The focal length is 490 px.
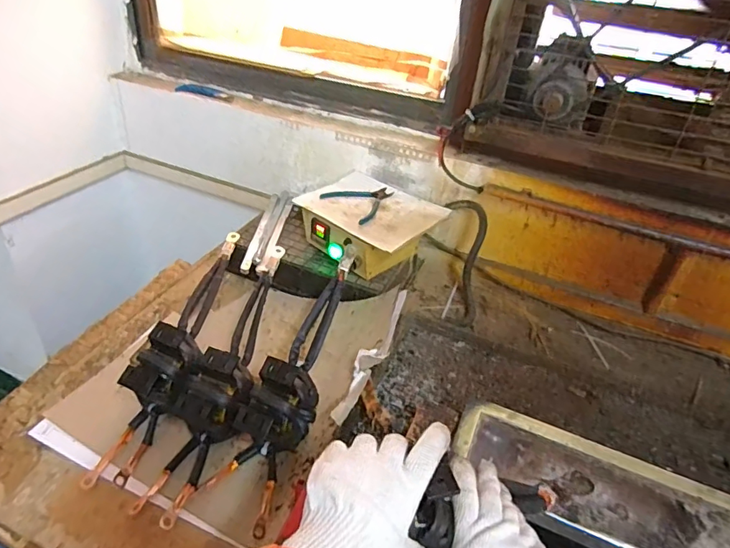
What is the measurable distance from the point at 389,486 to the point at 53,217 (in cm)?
124.0

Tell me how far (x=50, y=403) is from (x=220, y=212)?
935 millimetres

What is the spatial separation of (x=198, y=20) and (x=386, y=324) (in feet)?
2.80

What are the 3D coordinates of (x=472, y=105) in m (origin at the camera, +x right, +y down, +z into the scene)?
(0.193, -0.305, 0.877)

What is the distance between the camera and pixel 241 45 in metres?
1.10

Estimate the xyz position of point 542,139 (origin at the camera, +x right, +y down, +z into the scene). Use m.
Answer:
(0.310, -0.237, 0.855)

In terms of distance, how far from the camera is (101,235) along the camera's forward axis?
1374 mm

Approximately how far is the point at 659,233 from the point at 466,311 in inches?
14.01

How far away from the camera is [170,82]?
3.883 feet

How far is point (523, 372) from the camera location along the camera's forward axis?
82.4 centimetres

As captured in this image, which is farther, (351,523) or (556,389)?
(556,389)

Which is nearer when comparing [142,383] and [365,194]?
[142,383]

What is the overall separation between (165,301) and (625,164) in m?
0.84

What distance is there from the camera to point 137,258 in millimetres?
1477

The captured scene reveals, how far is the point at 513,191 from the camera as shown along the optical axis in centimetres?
93.3

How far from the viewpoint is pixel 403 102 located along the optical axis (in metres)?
1.02

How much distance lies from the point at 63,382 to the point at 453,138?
0.81 m

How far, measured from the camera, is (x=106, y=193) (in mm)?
1315

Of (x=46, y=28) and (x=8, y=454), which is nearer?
(x=8, y=454)

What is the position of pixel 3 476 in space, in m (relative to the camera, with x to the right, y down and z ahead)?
(-0.466, 0.260, 0.618)

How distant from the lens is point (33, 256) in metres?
1.27

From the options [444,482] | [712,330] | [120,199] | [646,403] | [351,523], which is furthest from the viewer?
[120,199]

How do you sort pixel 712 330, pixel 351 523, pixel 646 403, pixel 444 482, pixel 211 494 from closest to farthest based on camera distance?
pixel 351 523
pixel 444 482
pixel 211 494
pixel 646 403
pixel 712 330
